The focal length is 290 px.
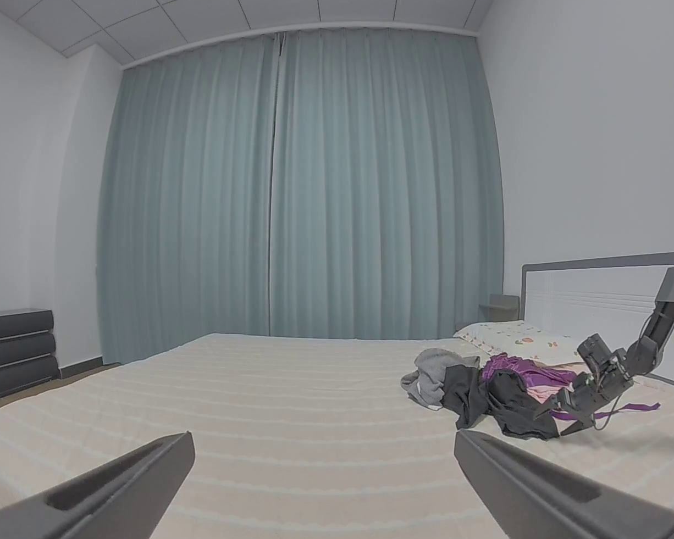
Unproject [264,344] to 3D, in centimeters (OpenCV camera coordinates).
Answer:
(-38.5, 39.2, 144.1)

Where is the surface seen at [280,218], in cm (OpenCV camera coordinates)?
(-39.8, -36.1, 198.2)

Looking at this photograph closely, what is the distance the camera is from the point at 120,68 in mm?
2064

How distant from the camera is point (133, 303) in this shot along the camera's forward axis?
6.587 ft

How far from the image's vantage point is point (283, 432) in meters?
0.548

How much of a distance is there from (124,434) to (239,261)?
5.262 feet

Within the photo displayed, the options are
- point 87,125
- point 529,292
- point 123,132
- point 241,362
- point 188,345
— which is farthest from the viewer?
point 123,132

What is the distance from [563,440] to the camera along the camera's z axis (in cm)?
44.5

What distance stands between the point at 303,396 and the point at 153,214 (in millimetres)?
2056

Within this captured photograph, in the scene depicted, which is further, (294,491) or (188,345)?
(188,345)

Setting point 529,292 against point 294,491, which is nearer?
point 294,491

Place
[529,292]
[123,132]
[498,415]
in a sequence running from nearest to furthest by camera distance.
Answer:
[498,415] → [529,292] → [123,132]

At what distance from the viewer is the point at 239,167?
2014 millimetres

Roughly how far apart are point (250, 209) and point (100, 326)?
1.727 meters

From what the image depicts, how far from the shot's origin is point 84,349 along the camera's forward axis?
1.832 metres

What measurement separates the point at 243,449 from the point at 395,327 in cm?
156.7

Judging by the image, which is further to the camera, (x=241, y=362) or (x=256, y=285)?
(x=256, y=285)

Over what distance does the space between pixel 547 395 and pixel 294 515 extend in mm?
705

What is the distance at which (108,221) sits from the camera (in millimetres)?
2046

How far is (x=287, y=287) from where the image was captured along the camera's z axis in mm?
1959

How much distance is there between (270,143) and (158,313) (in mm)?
1573

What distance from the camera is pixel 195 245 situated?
2002mm

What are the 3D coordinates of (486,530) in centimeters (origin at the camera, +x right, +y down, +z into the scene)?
(20.9, 34.4, 26.2)
